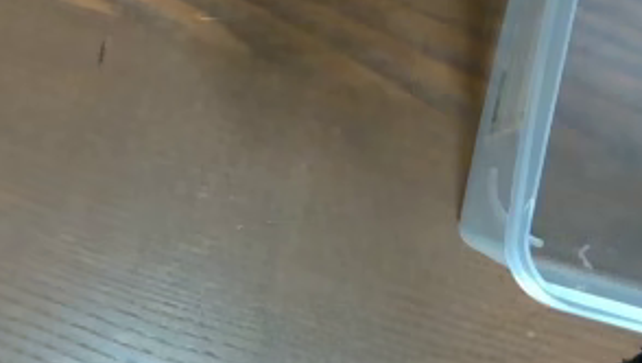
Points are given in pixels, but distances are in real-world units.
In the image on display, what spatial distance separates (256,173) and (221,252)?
36mm

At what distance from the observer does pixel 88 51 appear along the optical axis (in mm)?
297

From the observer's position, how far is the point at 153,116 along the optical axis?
11.78 inches

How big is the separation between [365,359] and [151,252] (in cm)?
10.1

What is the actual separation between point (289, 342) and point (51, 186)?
0.120 meters

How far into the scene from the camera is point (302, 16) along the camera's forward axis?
306 millimetres

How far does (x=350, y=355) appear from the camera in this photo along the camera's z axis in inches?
11.99

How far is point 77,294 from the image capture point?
0.295 meters

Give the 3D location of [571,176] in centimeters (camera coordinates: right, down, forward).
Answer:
(10.7, -0.3, 31.4)

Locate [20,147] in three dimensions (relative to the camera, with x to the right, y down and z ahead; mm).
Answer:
(-128, -14, 294)

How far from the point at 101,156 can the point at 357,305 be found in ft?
0.411

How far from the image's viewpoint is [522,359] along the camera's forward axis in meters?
0.311

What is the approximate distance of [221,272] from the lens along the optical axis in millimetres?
300

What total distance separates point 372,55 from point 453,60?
1.39 inches

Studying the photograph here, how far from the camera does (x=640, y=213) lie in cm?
31.7

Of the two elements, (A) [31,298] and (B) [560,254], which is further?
(B) [560,254]

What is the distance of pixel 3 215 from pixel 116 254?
0.051 meters

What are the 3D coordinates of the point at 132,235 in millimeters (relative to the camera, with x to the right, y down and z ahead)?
(-80, 22, 297)

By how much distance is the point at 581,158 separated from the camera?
31.5cm
